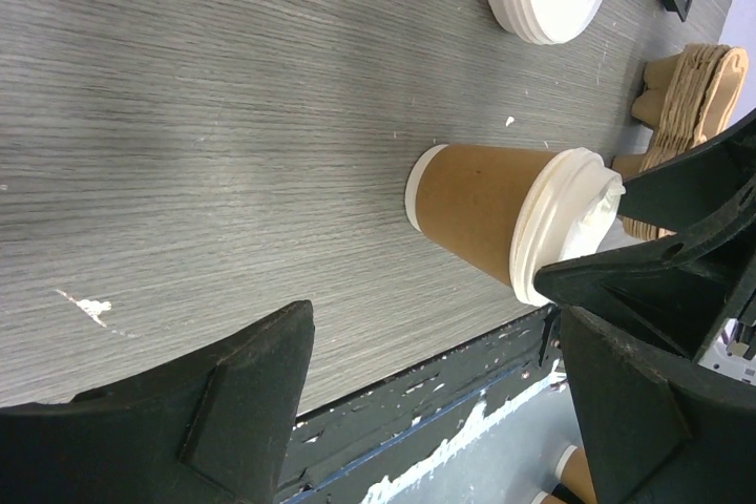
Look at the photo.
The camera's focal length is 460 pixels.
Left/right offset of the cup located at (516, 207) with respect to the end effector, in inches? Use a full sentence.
The arm's lateral step to align the jaws with the cup located at (516, 207) is 1.5 inches to the right.

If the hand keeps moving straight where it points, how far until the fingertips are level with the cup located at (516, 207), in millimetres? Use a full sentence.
The along-axis distance from the fingertips to the cup located at (516, 207) works out to 79 millimetres.

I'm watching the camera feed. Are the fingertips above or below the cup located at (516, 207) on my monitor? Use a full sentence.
In the photo, the fingertips are below the cup located at (516, 207).

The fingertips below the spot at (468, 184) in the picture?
Yes.

